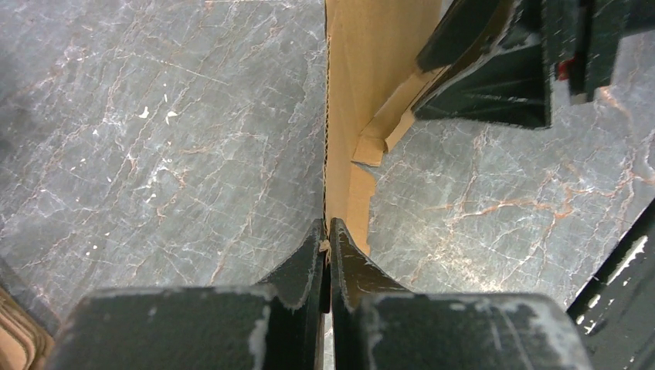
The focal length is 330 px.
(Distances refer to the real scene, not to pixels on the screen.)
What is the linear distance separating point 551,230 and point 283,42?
26.5 centimetres

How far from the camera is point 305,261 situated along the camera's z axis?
0.095 meters

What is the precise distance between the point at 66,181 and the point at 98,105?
7.2 centimetres

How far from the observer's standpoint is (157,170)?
0.276 m

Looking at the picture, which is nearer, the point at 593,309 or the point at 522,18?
the point at 522,18

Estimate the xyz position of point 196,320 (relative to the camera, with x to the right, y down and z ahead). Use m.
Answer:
(-0.013, 0.013, 0.032)

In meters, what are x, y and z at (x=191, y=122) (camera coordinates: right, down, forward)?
(-0.121, -0.054, 0.284)

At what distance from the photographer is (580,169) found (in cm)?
25.1

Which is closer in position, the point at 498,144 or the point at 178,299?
the point at 178,299

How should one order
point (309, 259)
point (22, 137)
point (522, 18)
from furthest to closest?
point (22, 137)
point (522, 18)
point (309, 259)

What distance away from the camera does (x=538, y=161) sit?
0.255 m

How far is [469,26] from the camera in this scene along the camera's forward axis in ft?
0.670

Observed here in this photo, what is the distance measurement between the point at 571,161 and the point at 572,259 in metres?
0.074

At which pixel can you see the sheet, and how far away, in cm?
(371, 69), 21.7 cm

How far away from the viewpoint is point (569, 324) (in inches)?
1.26

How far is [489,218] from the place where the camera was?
24.8 centimetres

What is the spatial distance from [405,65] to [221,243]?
0.631 feet

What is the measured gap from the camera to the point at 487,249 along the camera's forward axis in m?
0.243
